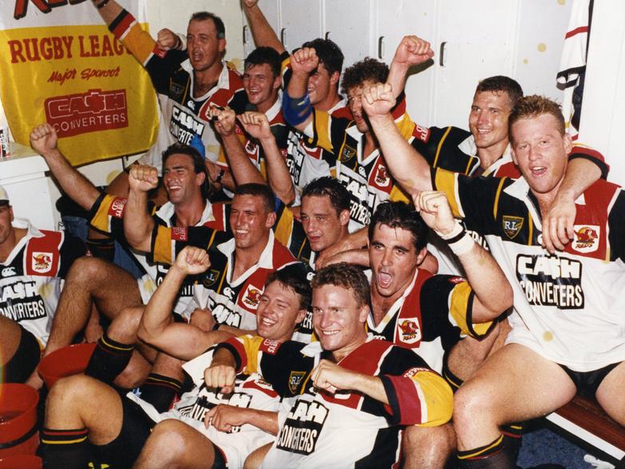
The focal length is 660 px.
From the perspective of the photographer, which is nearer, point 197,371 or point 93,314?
point 197,371

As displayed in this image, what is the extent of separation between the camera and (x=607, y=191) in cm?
230

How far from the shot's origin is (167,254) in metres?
3.26

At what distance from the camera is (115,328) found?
9.39ft

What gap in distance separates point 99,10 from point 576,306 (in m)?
3.70

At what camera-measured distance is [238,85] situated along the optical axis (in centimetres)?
437

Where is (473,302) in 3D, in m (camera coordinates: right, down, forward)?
(0.56, 0.24, 2.30)

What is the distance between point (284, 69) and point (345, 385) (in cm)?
260

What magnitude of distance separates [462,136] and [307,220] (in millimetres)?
866

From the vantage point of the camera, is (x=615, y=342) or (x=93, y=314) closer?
(x=615, y=342)

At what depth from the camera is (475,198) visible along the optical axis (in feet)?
8.31

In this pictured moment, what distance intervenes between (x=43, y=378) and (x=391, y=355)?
1.53 m

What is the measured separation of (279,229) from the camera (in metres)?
3.40

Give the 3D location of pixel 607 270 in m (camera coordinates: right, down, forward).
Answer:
(1.02, 0.12, 2.29)

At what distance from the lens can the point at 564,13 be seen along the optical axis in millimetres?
2859

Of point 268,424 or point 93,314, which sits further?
point 93,314

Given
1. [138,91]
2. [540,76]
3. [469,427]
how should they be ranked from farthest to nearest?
[138,91]
[540,76]
[469,427]

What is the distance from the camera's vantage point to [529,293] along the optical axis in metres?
2.38

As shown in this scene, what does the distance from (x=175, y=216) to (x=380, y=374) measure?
1.70 m

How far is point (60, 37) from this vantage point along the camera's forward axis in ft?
14.4

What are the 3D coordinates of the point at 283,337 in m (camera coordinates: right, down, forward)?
(-0.12, 0.42, 2.72)

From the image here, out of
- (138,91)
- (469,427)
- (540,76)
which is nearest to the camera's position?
(469,427)

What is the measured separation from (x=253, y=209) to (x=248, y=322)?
0.52 metres
